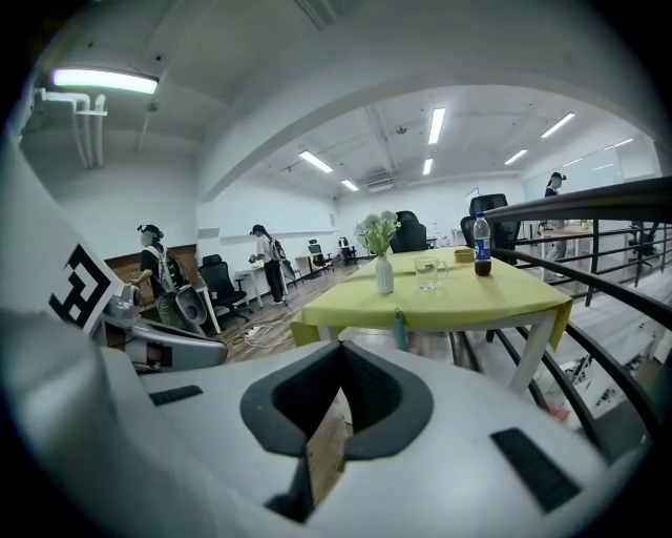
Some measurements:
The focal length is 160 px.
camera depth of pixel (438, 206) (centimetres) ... 493
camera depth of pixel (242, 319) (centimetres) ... 239
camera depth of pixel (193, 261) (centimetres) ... 227
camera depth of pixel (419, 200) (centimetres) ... 520
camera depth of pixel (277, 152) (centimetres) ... 316
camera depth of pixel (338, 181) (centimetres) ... 555
